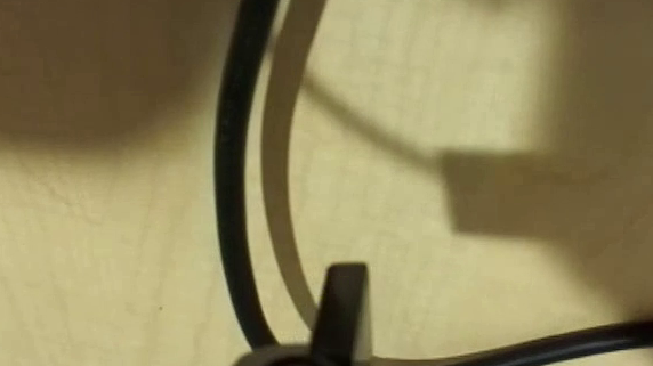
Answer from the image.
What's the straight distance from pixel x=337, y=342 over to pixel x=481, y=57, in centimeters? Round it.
About 10 cm
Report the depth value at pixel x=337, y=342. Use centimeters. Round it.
About 13 cm
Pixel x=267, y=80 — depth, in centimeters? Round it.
About 22 cm
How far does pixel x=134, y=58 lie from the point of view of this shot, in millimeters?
About 226 mm
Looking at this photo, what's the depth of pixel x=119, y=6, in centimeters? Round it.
About 22 cm
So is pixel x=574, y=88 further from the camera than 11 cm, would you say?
Yes
